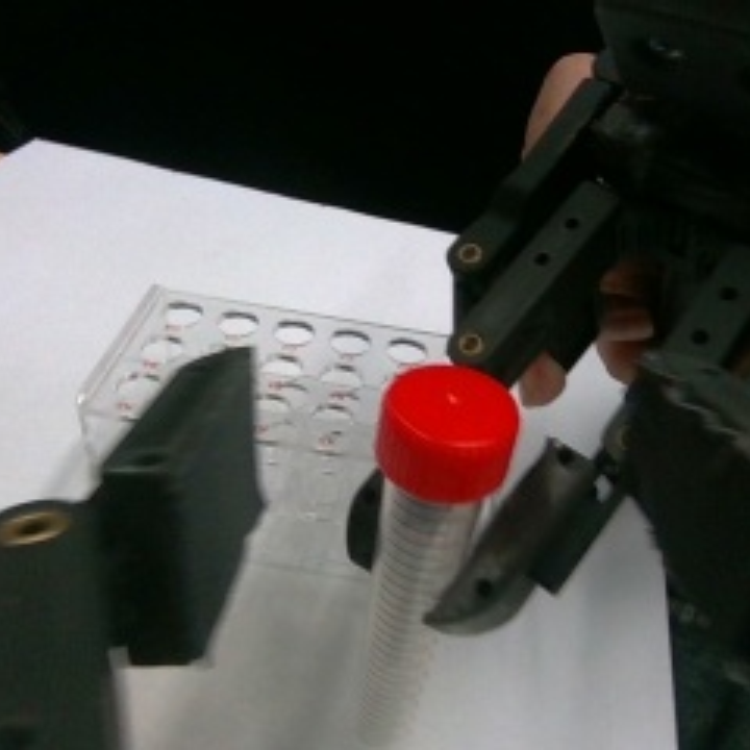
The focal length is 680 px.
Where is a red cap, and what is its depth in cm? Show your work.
Pixel: (448, 429)
Edge pixels: (379, 423), (515, 444)
Size in pixels = √((515 − 379)² + (444 − 423)²) = 138 px
True size ≈ 2.0 cm
Distance from the camera = focal length × true size / size in pixels = 680 × 2.0 / 138 = 9.9 cm
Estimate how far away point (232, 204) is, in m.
0.51
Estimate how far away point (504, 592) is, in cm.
11.6
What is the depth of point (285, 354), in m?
0.28
